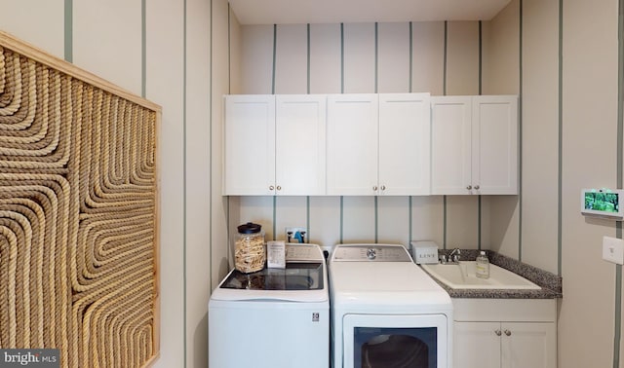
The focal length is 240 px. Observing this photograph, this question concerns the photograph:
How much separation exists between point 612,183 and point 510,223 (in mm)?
704

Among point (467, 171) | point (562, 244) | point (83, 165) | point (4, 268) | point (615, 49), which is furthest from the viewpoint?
point (467, 171)

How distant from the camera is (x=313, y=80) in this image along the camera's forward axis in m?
2.06

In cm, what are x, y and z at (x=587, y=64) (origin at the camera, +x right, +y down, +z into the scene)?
(143, -62, 127)

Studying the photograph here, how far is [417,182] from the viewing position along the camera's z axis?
174 centimetres

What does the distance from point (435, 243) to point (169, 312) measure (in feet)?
6.12

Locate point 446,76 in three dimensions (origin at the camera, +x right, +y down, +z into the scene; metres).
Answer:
(1.11, -0.89, 2.02)

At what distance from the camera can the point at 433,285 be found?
1.40m

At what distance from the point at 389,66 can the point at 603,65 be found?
1.21 meters

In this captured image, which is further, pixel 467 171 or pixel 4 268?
pixel 467 171

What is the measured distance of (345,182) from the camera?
1750 millimetres

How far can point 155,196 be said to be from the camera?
936 millimetres

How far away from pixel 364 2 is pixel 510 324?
2328mm

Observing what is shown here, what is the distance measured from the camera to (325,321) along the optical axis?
50.1 inches

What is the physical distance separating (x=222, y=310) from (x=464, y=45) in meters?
2.60

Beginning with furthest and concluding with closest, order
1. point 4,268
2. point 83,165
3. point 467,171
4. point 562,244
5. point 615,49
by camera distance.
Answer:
1. point 467,171
2. point 562,244
3. point 615,49
4. point 83,165
5. point 4,268

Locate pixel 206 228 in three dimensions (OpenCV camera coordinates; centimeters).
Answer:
(-62, 26, 145)

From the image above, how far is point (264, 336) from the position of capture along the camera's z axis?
1.27 metres

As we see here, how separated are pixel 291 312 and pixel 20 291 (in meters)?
1.01

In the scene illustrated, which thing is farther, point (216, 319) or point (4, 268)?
point (216, 319)

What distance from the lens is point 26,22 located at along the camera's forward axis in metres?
0.57

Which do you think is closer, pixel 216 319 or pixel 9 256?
pixel 9 256

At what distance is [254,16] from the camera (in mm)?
1937
